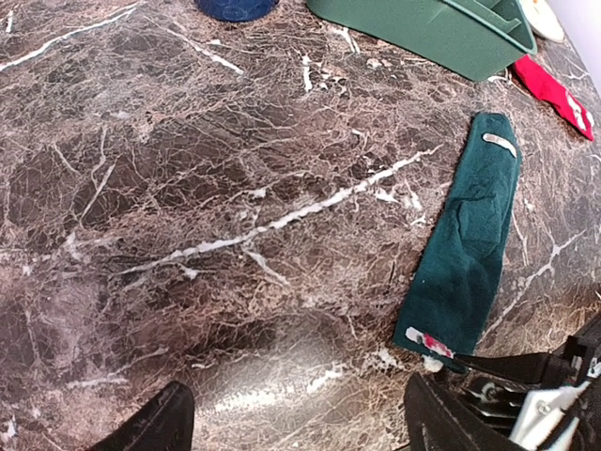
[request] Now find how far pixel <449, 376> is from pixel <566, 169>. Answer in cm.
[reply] 32.8
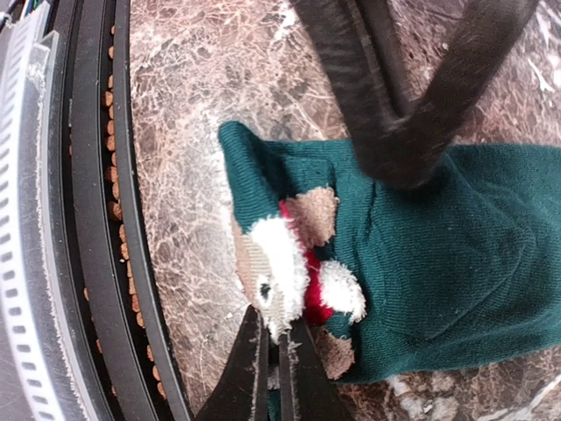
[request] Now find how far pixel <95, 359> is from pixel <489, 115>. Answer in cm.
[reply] 20.1
